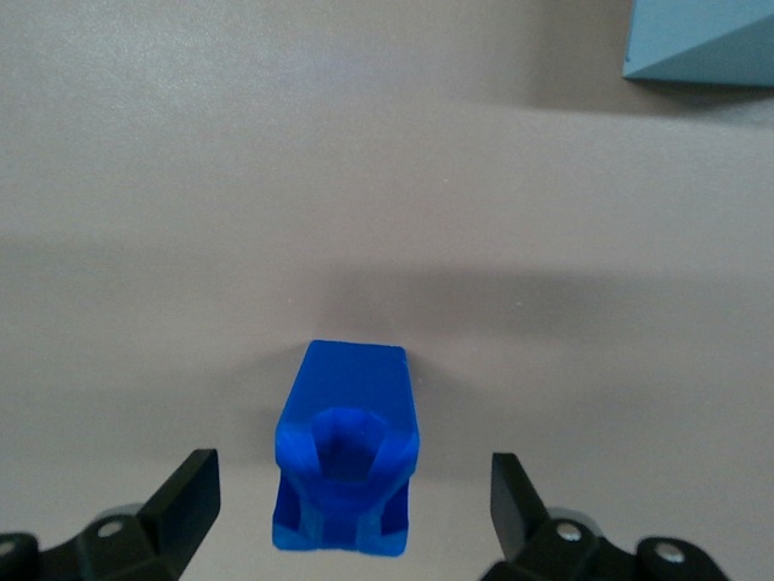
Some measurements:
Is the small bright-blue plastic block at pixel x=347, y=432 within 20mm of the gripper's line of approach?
Yes.

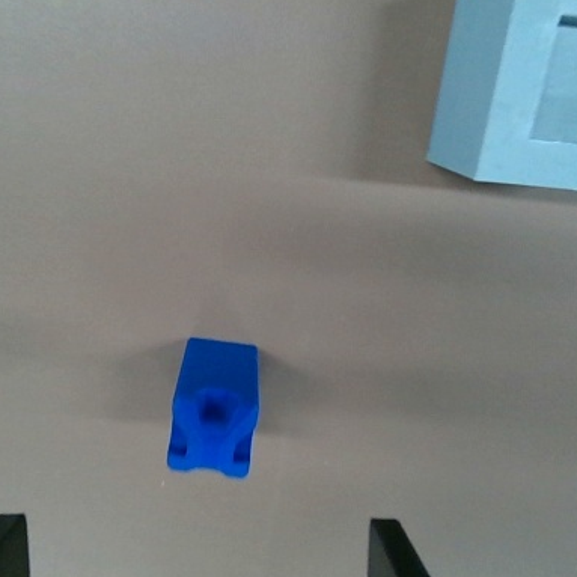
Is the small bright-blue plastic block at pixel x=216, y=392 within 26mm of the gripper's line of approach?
Yes.

